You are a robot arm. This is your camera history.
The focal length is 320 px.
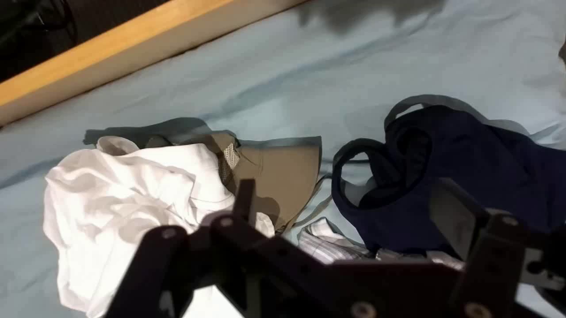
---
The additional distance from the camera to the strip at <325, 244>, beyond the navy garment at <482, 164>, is 0.11 m.
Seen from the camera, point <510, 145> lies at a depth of 0.37 m.
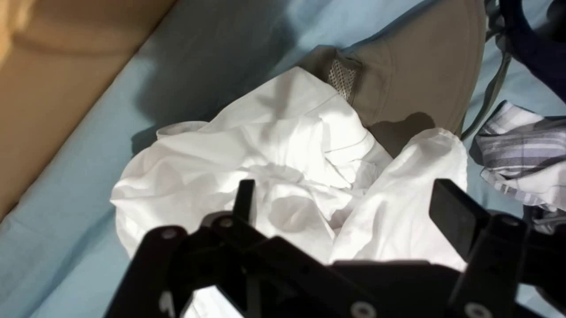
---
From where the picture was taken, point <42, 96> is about 0.23 m away.
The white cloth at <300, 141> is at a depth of 0.26 m.
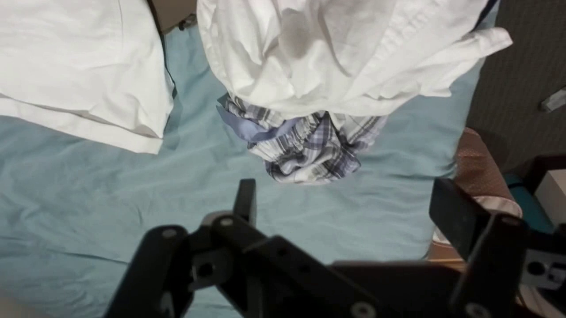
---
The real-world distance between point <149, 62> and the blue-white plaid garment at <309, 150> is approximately 0.26 m.
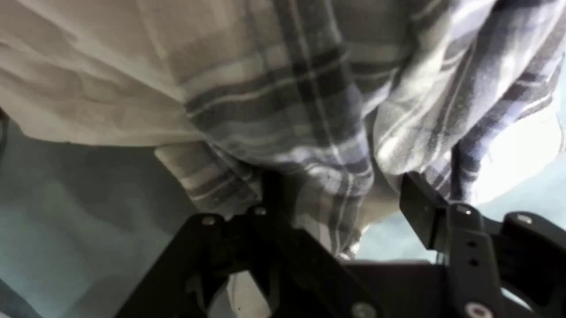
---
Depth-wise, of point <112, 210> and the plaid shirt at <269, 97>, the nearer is the plaid shirt at <269, 97>.
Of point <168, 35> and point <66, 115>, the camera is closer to point <168, 35>.
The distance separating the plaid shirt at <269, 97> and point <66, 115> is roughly 0.07 m.
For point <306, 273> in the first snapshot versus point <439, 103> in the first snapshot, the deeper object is point <439, 103> in the first snapshot.
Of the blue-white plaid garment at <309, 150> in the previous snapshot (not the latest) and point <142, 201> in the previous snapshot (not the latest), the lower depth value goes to the blue-white plaid garment at <309, 150> in the previous snapshot (not the latest).
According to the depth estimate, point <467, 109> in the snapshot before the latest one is 0.53 m from the camera.
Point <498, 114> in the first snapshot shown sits 0.38 m from the camera.
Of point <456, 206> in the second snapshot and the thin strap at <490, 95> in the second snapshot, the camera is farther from the thin strap at <490, 95> in the second snapshot.
